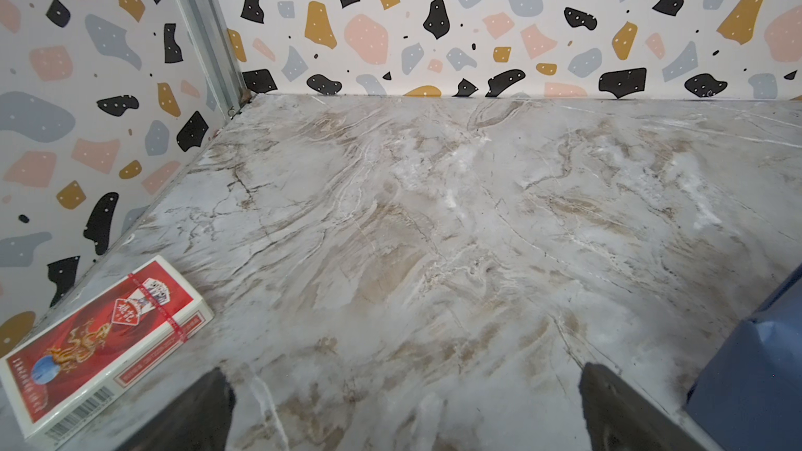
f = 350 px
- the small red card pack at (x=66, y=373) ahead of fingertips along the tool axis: 2.6 inches.
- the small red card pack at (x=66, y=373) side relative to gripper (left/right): Left.
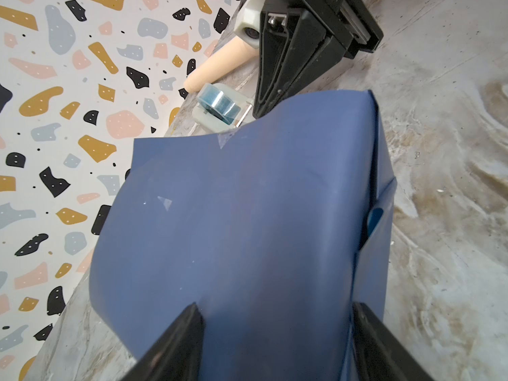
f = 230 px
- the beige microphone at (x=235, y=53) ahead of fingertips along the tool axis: 13.3 inches.
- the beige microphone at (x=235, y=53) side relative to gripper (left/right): Left.
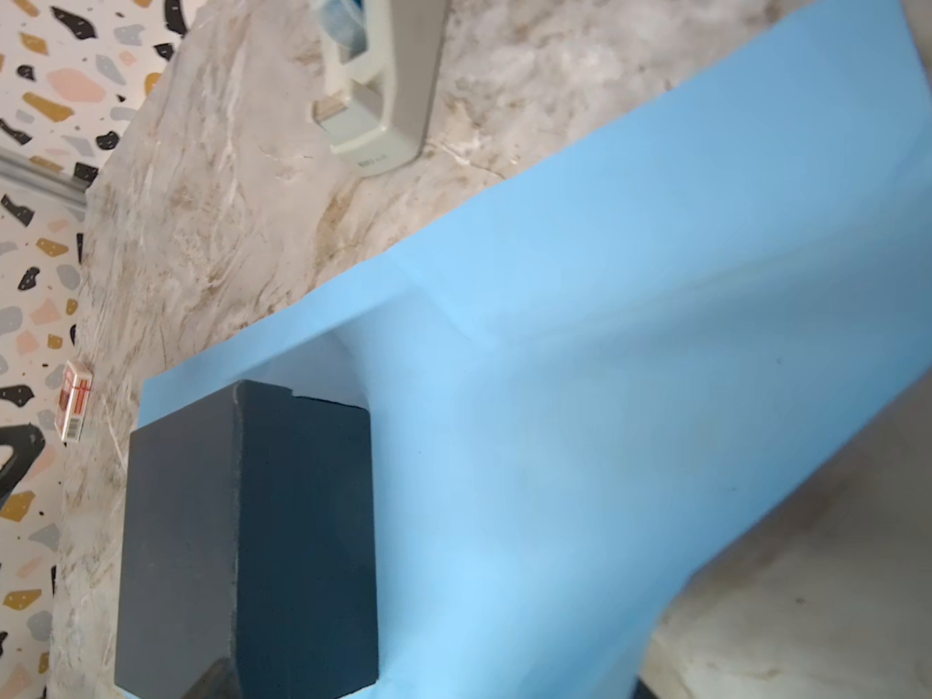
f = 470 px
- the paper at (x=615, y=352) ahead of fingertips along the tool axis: 3.8 inches.
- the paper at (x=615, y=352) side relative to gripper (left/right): Right.
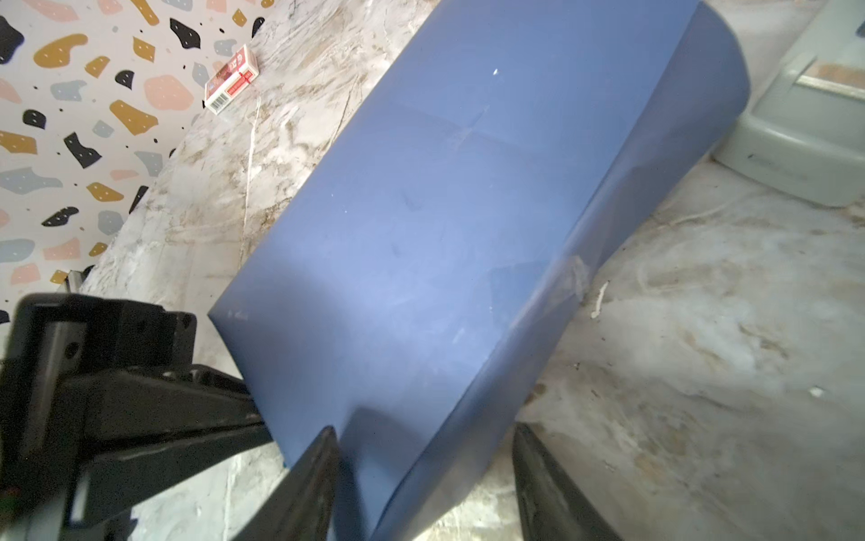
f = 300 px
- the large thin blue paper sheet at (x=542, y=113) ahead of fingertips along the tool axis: 2.2 inches.
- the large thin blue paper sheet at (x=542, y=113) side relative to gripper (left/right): Right.
